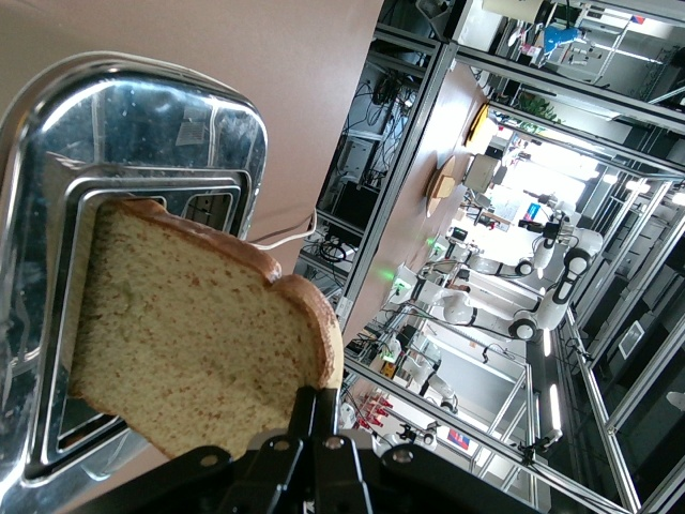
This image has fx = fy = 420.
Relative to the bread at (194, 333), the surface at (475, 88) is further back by 64.9 in.
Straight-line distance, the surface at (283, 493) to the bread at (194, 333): 3.8 in.
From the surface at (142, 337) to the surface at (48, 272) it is 1.8 in.
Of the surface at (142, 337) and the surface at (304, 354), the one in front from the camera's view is the surface at (304, 354).
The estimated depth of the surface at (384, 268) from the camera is 69.9 in.
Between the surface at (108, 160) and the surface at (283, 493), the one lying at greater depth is the surface at (108, 160).
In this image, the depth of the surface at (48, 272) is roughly 6.2 in.
